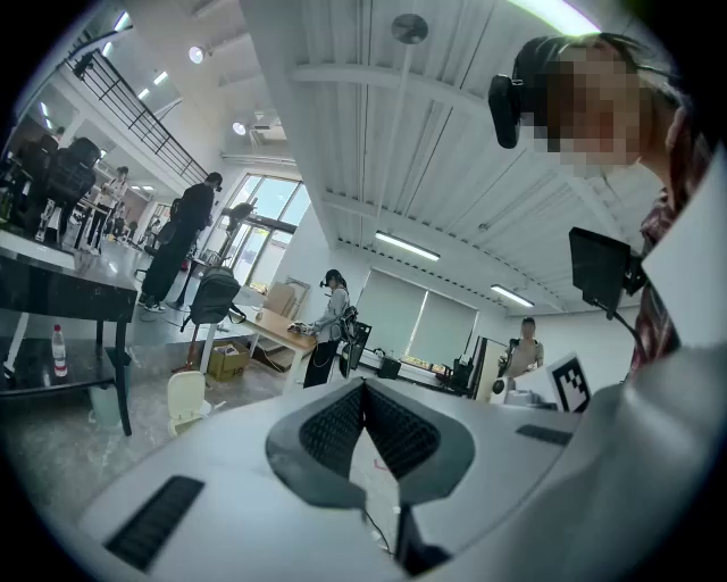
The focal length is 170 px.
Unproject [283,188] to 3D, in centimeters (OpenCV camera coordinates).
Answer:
(-269.4, -359.2, 503.6)

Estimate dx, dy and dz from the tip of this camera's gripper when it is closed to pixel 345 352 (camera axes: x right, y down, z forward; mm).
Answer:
(-184, 596, 1676)

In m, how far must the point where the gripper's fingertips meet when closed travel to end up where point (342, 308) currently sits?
1.657

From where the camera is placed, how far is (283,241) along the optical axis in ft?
15.726

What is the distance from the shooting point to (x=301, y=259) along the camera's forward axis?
4418mm

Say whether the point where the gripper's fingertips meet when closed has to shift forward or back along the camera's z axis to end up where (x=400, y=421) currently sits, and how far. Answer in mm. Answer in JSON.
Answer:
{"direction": "back", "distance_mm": 40}

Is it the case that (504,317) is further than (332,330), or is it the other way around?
(504,317)

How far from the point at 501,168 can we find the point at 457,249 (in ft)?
4.921

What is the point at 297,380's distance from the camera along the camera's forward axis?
2156 millimetres

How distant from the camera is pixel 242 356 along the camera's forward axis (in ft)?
5.170

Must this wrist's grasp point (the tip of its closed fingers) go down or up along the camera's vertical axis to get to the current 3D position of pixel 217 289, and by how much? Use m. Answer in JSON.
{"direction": "up", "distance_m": 0.079}

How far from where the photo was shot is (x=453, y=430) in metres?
0.051

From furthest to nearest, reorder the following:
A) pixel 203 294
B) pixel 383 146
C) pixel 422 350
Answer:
1. pixel 422 350
2. pixel 383 146
3. pixel 203 294

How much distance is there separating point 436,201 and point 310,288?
3434mm

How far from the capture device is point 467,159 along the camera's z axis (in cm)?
128.5

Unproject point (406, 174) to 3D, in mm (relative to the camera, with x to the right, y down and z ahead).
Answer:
(528, -1428, 1792)

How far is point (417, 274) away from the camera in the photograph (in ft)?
14.587

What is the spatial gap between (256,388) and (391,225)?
9.537 ft

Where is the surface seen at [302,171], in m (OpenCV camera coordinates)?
(-0.785, -1.613, 1.922)

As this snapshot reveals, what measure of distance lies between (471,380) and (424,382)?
1.226 metres

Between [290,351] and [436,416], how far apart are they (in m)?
3.252

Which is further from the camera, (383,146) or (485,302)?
(485,302)

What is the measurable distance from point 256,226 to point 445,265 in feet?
18.551

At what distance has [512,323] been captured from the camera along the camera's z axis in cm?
399.3

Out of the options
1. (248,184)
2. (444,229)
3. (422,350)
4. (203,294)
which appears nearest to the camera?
(203,294)

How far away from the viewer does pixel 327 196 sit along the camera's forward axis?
2.610 metres

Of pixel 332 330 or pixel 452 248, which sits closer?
pixel 332 330
